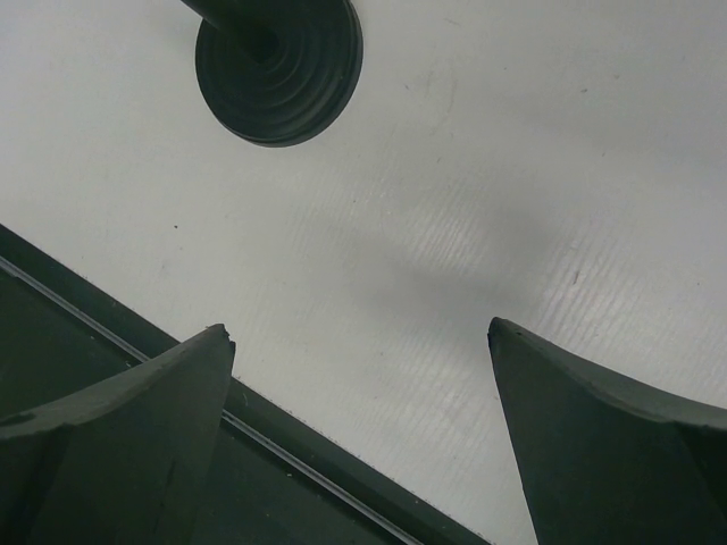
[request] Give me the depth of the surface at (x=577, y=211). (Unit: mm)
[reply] 241
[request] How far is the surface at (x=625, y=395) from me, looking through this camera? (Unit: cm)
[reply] 8.3
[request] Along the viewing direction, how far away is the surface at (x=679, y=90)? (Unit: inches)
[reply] 8.8
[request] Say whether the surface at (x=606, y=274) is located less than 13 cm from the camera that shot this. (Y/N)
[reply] N
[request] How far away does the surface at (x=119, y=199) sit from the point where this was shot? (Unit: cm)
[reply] 33.0
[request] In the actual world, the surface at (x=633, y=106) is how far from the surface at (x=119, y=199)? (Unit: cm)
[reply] 34.1
